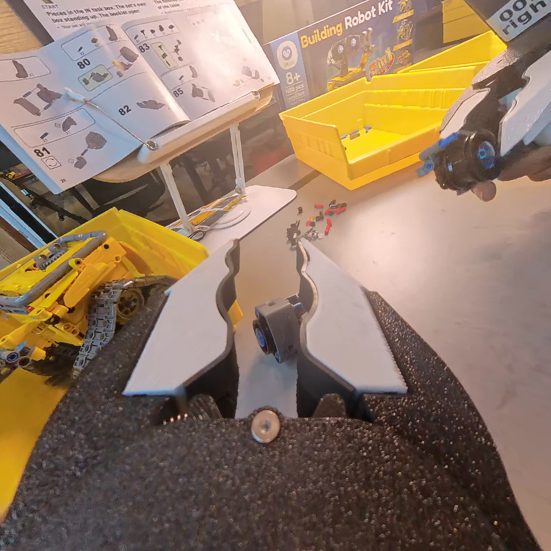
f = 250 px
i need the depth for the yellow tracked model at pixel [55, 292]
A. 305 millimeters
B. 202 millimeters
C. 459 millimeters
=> B
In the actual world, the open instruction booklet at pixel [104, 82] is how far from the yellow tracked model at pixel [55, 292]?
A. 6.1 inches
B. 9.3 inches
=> B
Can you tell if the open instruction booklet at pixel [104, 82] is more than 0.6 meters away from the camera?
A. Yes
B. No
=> B
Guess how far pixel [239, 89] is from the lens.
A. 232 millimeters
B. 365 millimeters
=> B
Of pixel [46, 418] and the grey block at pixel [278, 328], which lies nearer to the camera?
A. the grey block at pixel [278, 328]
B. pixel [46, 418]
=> A
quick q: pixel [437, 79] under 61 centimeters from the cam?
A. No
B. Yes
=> B
